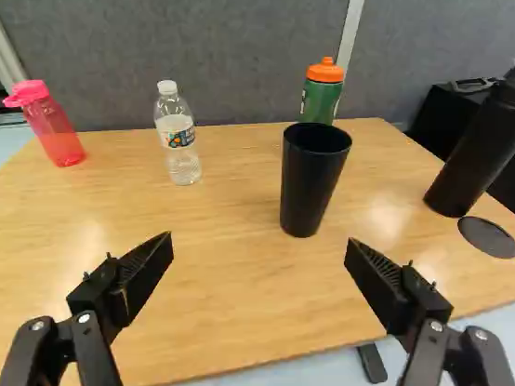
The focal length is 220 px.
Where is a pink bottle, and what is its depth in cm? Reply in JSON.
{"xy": [48, 126], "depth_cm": 43.4}
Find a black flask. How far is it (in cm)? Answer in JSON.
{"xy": [487, 149], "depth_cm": 32.4}
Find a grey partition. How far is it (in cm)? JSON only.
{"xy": [177, 33], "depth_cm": 53.8}
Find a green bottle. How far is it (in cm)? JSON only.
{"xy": [322, 99], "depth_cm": 42.4}
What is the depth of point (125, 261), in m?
0.138
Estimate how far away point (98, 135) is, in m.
0.613
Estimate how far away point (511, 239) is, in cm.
36.7
